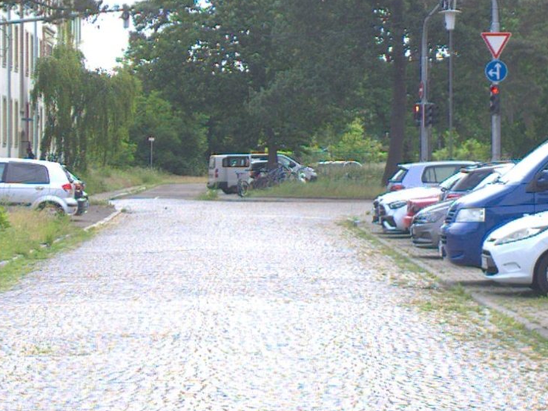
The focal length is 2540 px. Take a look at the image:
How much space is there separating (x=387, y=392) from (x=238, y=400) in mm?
1220

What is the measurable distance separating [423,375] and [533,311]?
883cm

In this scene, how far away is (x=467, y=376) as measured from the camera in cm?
1832

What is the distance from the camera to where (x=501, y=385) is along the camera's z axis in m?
17.7

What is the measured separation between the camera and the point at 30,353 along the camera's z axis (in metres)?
20.5

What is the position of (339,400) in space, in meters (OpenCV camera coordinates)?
(0.41, 1.23, 16.15)

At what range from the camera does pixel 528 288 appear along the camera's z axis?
29.5 m

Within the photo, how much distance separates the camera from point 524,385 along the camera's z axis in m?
17.9

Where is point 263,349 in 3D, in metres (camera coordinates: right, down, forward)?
(-0.09, 1.16, 20.78)

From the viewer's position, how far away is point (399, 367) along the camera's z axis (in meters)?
18.9

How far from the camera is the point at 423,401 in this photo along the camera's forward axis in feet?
53.3

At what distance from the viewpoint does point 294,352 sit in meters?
20.5

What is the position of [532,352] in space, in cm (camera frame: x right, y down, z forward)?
(219, 124, 2167)

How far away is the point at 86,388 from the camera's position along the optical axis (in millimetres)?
17185
